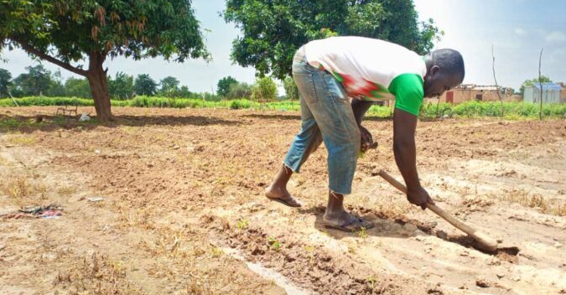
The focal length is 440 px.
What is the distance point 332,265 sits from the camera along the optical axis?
8.85 ft

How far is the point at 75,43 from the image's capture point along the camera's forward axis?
44.7 feet

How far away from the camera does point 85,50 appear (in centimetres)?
1328

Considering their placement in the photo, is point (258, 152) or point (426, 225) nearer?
point (426, 225)

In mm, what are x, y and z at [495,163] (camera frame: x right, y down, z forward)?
(3018, 233, 6237)

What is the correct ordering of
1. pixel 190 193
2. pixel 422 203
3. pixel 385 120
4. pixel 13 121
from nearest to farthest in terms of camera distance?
1. pixel 422 203
2. pixel 190 193
3. pixel 13 121
4. pixel 385 120

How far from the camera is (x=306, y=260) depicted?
2.82m

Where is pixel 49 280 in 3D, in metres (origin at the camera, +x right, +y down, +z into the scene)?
(-1.35, 0.77, 2.50)

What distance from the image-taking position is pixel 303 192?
14.8ft

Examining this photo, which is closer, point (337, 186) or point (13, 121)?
point (337, 186)

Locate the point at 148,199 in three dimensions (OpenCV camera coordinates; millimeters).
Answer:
(-1305, 502, 4237)

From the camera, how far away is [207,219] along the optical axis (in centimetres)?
355

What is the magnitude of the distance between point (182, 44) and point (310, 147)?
11.9 meters

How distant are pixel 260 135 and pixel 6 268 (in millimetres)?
7244

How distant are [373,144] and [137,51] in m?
12.9

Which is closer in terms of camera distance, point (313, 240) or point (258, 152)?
point (313, 240)

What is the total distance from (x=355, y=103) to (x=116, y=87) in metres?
53.5

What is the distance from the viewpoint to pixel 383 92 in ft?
9.36

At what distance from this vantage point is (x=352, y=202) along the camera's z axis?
405cm

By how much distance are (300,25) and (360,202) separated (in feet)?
44.0

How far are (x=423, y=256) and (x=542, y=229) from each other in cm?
127

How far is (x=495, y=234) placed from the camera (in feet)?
11.1

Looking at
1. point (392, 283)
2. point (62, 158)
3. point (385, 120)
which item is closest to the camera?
point (392, 283)
